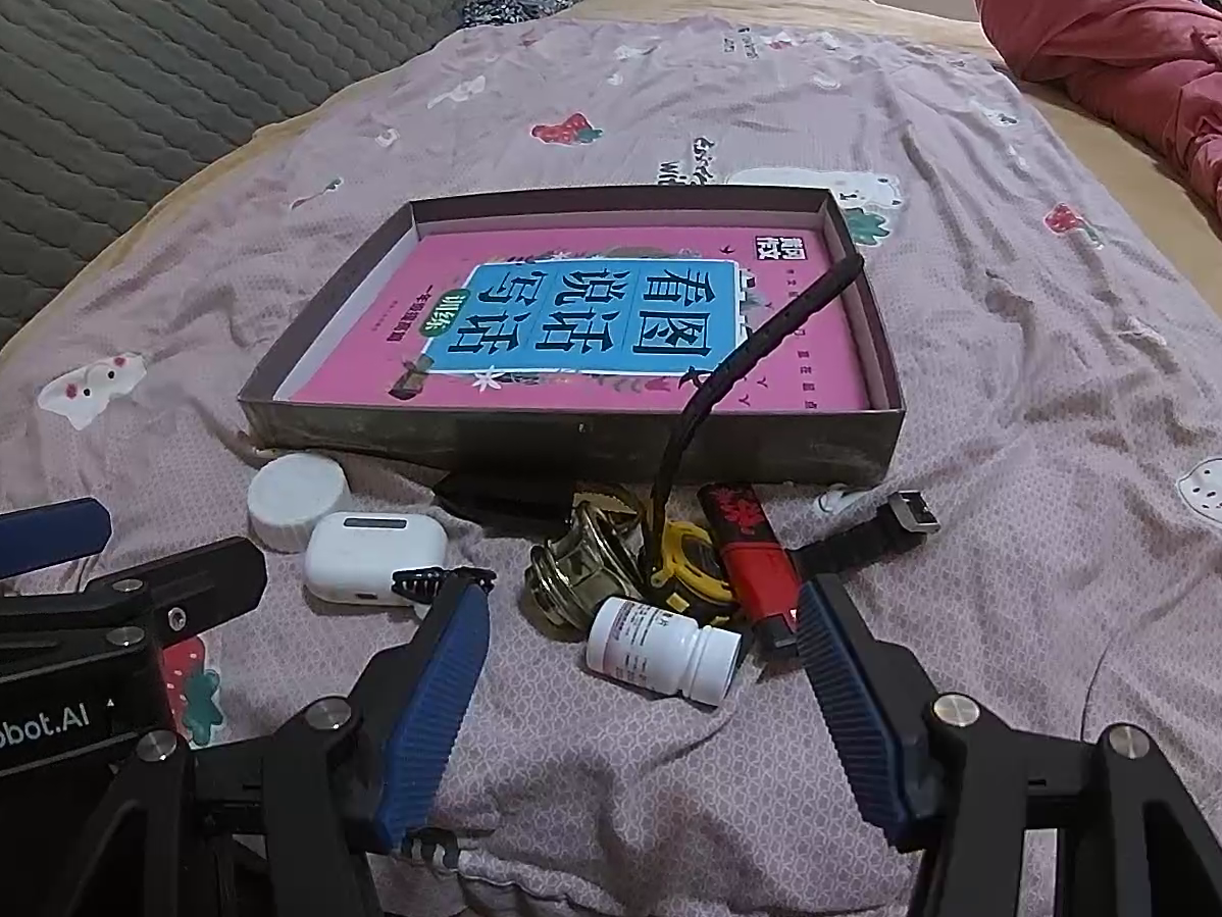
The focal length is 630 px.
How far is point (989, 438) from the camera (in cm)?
26.3
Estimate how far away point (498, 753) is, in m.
0.17
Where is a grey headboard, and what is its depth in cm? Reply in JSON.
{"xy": [202, 0], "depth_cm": 56.3}
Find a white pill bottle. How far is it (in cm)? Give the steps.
Location: (639, 645)
Edges: (591, 629), (733, 674)
Span in pixels = √((733 - 591)² + (674 - 629)²) = 149 px
Actual span ≈ 4.7 cm
Distance = focal length × actual span / span in pixels = 630 × 4.7 / 149 = 19.9 cm
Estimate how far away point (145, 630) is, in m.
0.07
